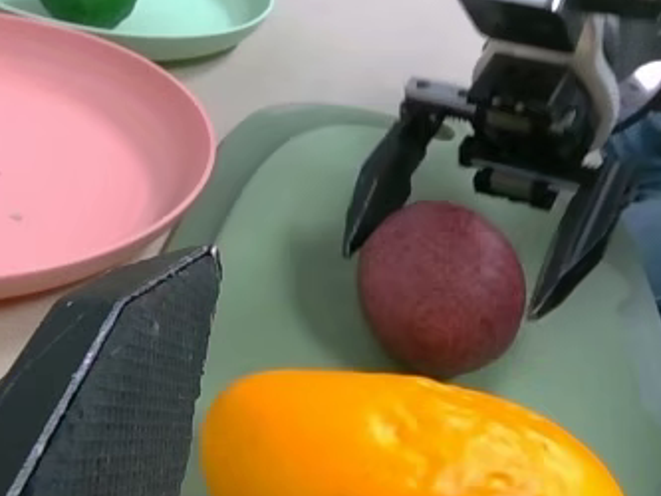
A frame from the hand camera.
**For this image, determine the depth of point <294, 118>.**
0.395 meters.

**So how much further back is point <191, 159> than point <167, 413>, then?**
It's 0.241 meters deeper.

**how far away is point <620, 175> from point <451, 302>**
roughly 0.085 meters

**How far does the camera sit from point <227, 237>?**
Its depth is about 0.308 meters.

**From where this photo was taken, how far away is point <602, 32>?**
Around 0.319 meters.

